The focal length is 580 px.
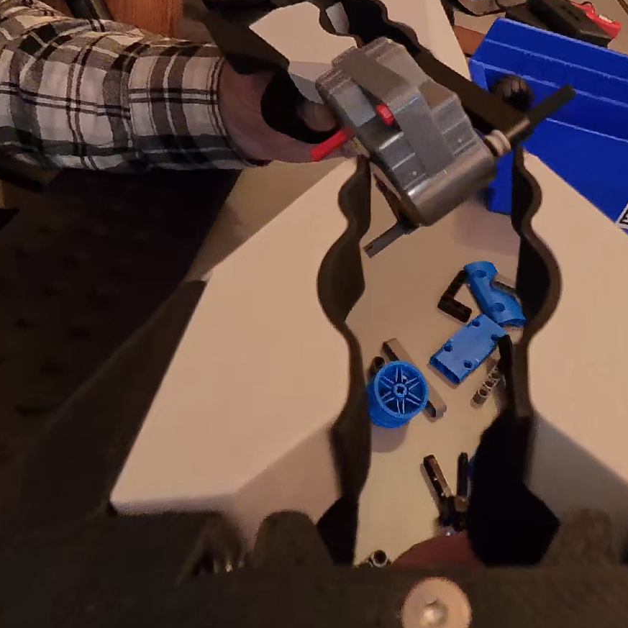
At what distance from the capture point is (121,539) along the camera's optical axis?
0.069 meters

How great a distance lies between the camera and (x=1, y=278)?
0.331 metres

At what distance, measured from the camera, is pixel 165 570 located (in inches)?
2.57

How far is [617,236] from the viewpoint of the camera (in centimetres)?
9.2

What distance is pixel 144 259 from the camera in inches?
14.05

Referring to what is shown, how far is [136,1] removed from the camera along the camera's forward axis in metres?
0.671

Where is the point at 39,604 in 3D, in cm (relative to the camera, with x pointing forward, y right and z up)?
(6.6, -2.3, -2.5)

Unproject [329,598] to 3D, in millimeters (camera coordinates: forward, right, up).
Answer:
(56, 2, -24)

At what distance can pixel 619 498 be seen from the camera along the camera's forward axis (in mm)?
63

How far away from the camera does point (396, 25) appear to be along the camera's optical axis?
187mm

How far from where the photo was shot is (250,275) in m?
0.098

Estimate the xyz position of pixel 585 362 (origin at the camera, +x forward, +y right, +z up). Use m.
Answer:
(0.074, 0.037, -0.006)
